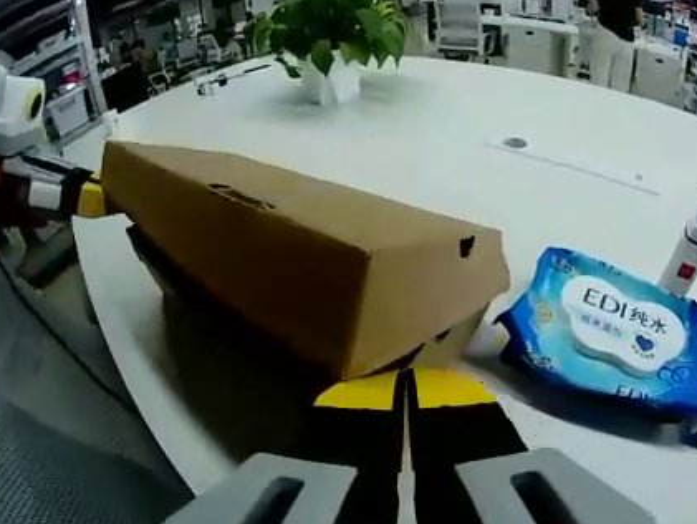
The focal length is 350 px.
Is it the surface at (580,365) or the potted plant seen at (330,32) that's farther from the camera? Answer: the potted plant seen at (330,32)
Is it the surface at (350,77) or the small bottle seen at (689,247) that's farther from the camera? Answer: the surface at (350,77)
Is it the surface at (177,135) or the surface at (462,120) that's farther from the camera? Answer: the surface at (177,135)
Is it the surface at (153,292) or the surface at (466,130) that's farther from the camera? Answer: the surface at (466,130)
